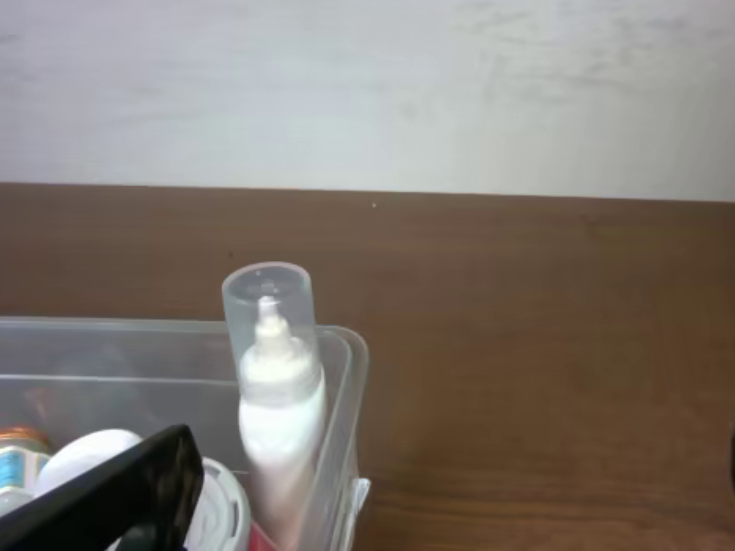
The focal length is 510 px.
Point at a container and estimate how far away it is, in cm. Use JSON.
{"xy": [66, 377], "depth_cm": 25.2}
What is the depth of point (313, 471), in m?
0.187
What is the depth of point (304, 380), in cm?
19.0
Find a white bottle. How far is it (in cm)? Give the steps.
Position in the image: (284, 400)
Endpoints: (240, 423), (325, 423)
Size in pixels = 325 − 240 = 85 px
True size ≈ 3.0 cm
Depth = focal length × true size ÷ size in pixels = 510 × 3.0 ÷ 85 = 18.0 cm
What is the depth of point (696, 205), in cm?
60.4
